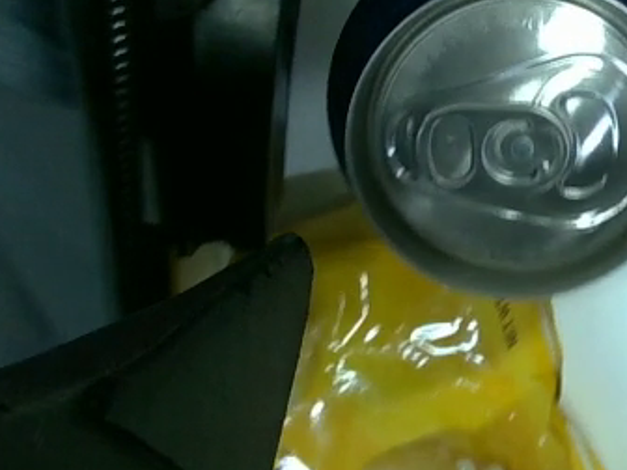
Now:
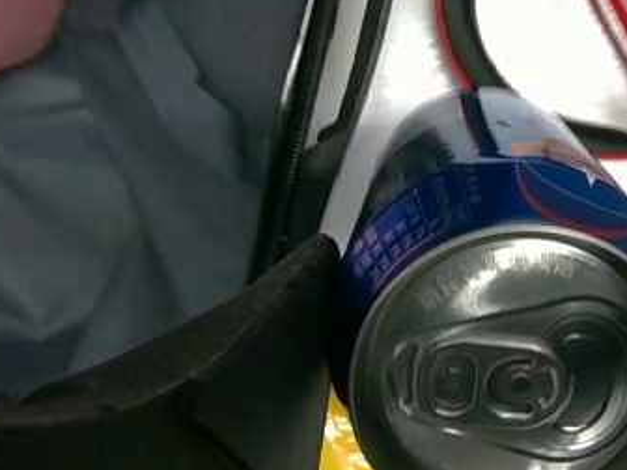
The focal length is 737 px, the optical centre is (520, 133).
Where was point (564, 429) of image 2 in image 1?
moved
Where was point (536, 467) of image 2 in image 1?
moved
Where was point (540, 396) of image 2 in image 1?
moved
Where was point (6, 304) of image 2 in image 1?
out of view
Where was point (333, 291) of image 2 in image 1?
on the gripper
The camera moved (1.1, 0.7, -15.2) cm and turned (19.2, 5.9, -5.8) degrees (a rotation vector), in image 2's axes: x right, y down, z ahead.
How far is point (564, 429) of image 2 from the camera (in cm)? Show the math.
In image 1: it moved, so can't triangulate
Depth by eye ≈ 10.9 cm
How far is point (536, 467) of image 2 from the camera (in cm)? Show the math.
In image 1: it moved, so can't triangulate
Depth by eye ≈ 11.0 cm
